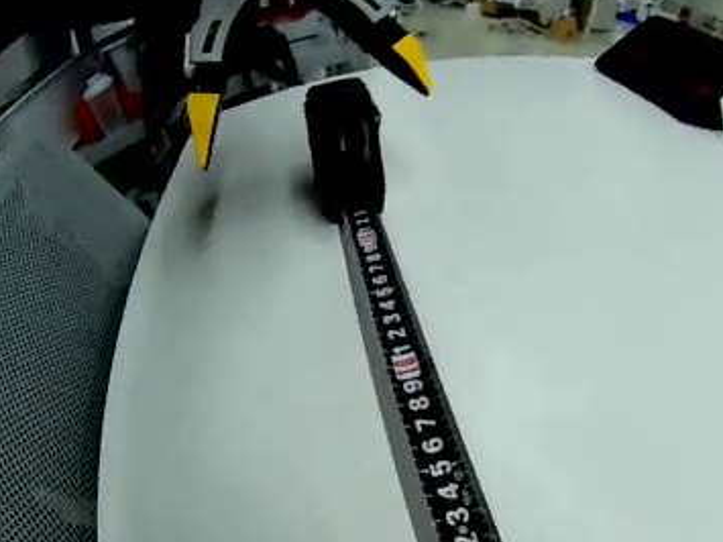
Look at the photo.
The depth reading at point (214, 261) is 30.6 centimetres.
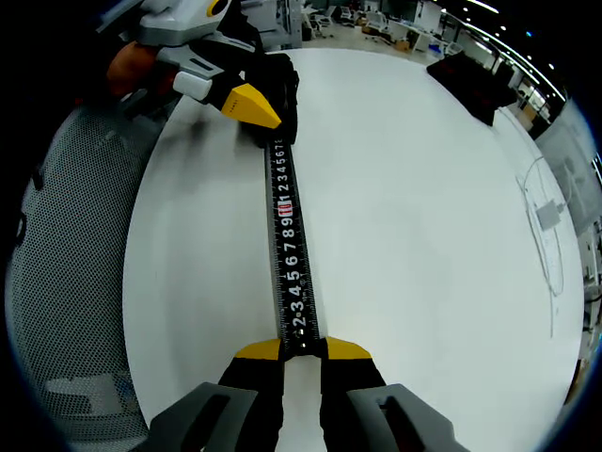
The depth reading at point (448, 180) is 17.3 centimetres.
